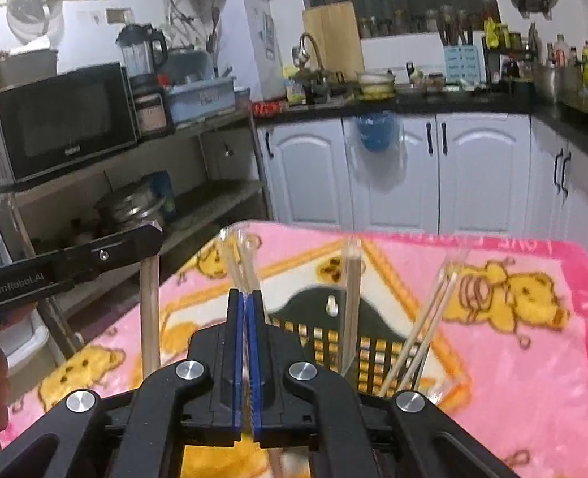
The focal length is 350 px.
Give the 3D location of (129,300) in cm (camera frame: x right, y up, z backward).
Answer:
(-54.1, -21.2, -105.2)

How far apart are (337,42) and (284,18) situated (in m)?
0.386

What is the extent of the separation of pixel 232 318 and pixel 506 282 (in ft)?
1.712

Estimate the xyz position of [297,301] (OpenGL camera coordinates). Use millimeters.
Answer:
(4, -55, -307)

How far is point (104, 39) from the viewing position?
1162 mm

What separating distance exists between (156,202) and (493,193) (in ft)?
4.340

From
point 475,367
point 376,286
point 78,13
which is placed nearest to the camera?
point 475,367

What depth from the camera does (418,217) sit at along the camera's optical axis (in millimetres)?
1494

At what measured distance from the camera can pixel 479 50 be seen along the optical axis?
4.708 ft

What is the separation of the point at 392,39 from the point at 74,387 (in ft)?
6.520

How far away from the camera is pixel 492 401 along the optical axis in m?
0.304

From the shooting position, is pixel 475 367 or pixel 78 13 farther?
pixel 78 13

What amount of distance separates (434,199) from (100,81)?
4.388ft

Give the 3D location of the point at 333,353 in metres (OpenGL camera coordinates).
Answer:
(0.039, -0.107, -0.312)

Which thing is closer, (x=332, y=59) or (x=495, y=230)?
(x=495, y=230)

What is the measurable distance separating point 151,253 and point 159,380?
0.410 feet

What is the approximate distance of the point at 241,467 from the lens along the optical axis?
0.953 feet

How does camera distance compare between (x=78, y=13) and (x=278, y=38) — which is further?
(x=278, y=38)

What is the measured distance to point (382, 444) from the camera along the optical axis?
0.070 meters

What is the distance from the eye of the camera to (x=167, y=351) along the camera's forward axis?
464mm

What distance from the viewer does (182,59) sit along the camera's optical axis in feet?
4.429

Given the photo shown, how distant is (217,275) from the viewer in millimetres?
642

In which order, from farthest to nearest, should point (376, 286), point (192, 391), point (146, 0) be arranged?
1. point (146, 0)
2. point (376, 286)
3. point (192, 391)
